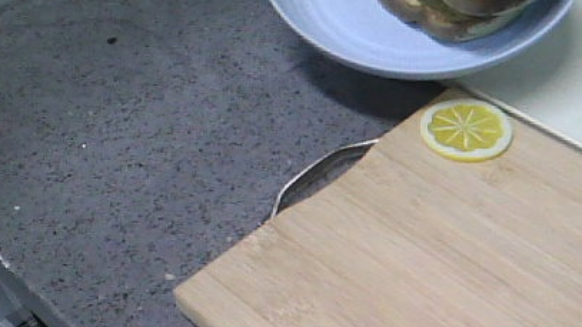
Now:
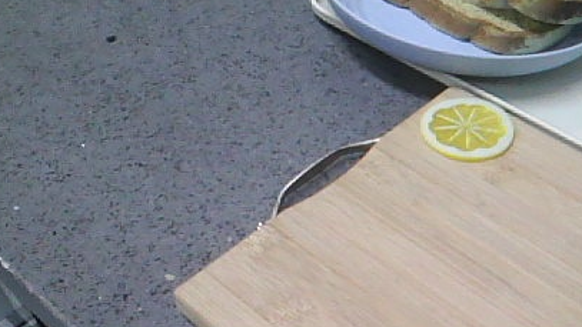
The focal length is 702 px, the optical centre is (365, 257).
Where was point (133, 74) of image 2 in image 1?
[133, 76]
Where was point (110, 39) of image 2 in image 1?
[111, 40]
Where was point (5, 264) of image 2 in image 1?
[5, 264]
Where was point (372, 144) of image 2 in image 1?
[371, 145]
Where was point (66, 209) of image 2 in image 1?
[67, 209]
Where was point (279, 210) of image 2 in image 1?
[278, 210]
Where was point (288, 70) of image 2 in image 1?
[287, 71]
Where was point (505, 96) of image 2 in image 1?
[503, 97]
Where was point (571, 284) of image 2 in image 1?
[568, 284]
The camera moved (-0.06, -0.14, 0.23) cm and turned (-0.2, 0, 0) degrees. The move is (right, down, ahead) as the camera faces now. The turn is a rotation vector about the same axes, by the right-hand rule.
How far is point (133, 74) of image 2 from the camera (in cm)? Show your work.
In image 1: (133, 76)
Lens distortion: small
With the camera's turn undone = (133, 76) rotated by (0.2, 0, 0) degrees = (133, 73)
Parallax in y = 73 - 74 = -1 px, too small to triangulate
Depth ≈ 49.7 cm
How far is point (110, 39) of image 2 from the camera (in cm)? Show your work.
In image 1: (111, 40)
Lens distortion: small
With the camera's turn undone = (111, 40) rotated by (0.2, 0, 0) degrees = (111, 37)
Parallax in y = 37 - 39 = -2 px, too small to triangulate
Depth ≈ 52.2 cm
